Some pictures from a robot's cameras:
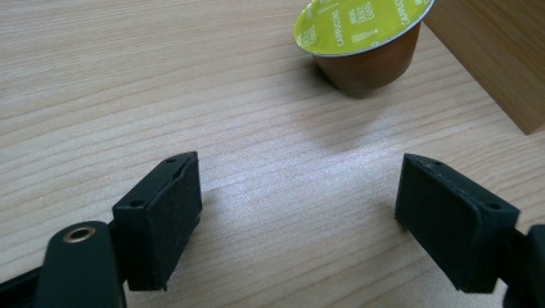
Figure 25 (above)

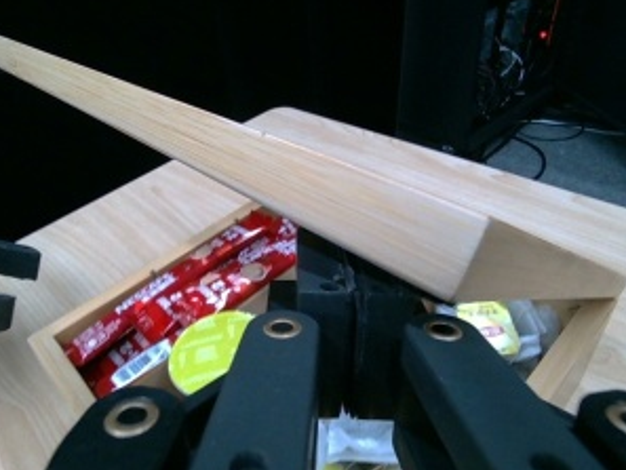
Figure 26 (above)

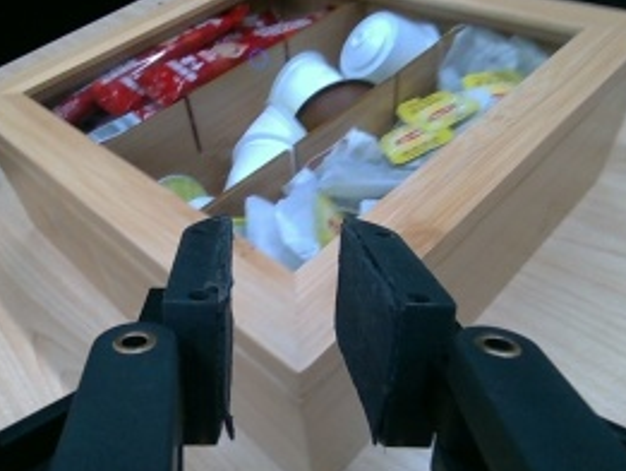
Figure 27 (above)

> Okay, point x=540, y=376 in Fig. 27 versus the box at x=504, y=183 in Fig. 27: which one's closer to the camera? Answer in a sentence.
Measured from the camera, the closer of point x=540, y=376 in Fig. 27 and the box at x=504, y=183 in Fig. 27 is point x=540, y=376 in Fig. 27.
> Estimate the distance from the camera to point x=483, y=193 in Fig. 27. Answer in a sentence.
The image puts point x=483, y=193 in Fig. 27 at a depth of 17 cm.
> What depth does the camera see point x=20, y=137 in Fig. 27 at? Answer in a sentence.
By my estimate, point x=20, y=137 in Fig. 27 is 21 cm from the camera.
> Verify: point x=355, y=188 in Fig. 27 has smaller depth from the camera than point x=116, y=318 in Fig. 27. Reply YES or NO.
YES
